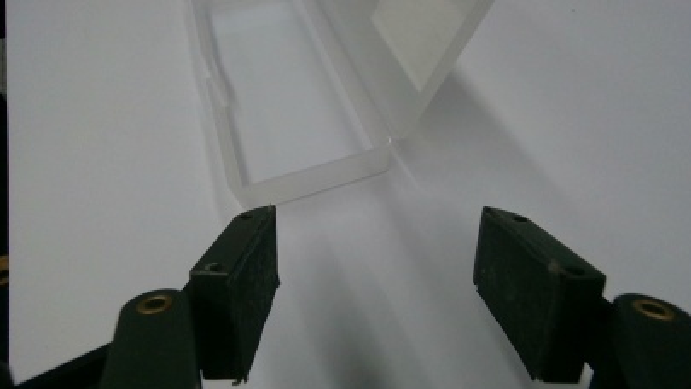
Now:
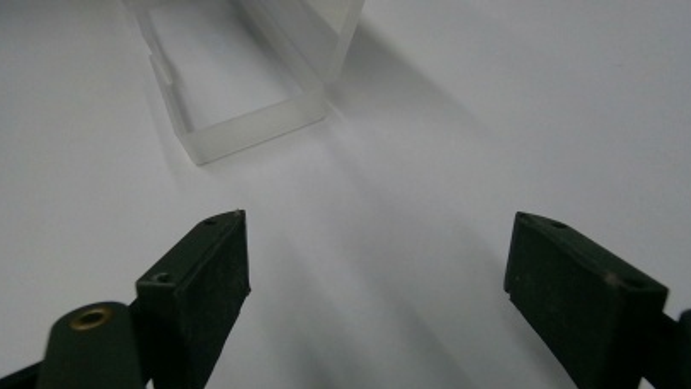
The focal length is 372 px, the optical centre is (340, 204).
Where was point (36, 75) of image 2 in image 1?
[94, 83]
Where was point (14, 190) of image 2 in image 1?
[68, 218]
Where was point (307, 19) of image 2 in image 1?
[381, 56]
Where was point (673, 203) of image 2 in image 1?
out of view
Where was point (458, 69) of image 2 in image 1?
[542, 123]
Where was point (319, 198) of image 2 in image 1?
[376, 273]
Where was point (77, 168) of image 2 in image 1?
[128, 200]
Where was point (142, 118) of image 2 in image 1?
[195, 147]
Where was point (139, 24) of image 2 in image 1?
[197, 30]
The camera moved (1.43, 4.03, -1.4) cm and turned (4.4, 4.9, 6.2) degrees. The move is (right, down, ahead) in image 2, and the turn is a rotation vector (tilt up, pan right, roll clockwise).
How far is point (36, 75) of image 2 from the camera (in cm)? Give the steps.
In image 1: (94, 83)
Lens distortion: small
Without the rotation = (94, 83) rotated by (-4.4, -4.9, -6.2) degrees = (40, 137)
Disparity in y = 137 - 75 = 62 px
Pixels from centre = 137 - 204 = -67 px
Depth = (focal length * move down - pixels from centre * move ahead) / disparity = (372 * 4.03 - (-67) * (-1.4)) / 62 = (1499.16 - 93.8) / 62 = 1405.36 / 62 = 22.7 cm
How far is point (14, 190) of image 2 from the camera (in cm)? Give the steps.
In image 1: (68, 218)
Lens distortion: small
Without the rotation = (68, 218) rotated by (-4.4, -4.9, -6.2) degrees = (18, 282)
Disparity in y = 282 - 190 = 92 px
Pixels from centre = 282 - 204 = 78 px
Depth = (focal length * move down - pixels from centre * move ahead) / disparity = (372 * 4.03 - 78 * (-1.4)) / 92 = (1499.16 - (-109.2)) / 92 = 1608.36 / 92 = 17.5 cm
